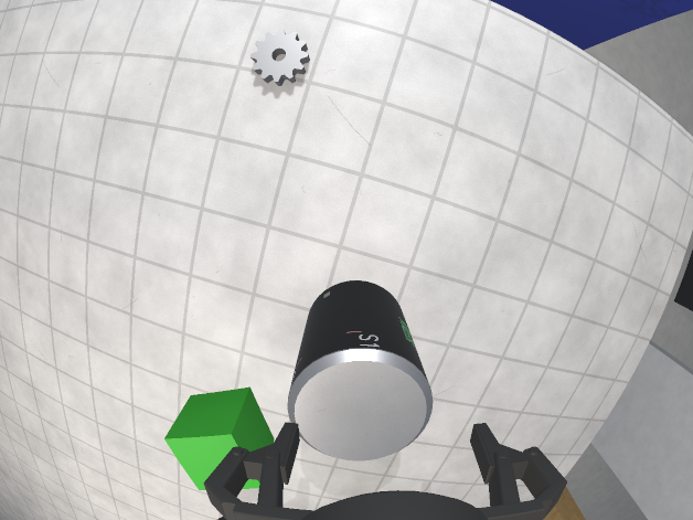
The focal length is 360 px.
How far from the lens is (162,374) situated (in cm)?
28.4

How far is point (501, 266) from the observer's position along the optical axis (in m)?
0.258

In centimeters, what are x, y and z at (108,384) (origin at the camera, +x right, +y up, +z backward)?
(-24.3, -12.5, -28.9)

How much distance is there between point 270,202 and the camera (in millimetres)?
246

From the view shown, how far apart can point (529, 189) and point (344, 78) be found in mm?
158

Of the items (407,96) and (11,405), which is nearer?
(407,96)

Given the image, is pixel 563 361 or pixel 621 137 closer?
pixel 621 137

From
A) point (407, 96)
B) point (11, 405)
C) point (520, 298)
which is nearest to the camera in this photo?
point (407, 96)

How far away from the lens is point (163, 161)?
0.779 feet

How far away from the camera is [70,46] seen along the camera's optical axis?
208 mm

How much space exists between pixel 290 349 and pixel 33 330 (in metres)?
0.298

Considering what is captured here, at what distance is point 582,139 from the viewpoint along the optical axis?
23.1cm

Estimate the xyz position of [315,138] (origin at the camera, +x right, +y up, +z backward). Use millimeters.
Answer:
(-22, 84, -235)

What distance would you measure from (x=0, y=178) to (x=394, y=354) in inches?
16.01

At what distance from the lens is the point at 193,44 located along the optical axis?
21.5cm

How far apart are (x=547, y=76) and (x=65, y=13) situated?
0.424m

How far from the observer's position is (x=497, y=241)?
25.3 cm
